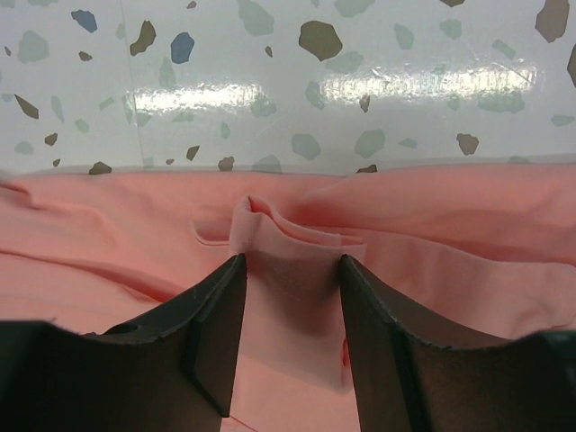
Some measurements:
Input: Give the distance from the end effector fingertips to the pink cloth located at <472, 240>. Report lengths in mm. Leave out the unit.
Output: 89
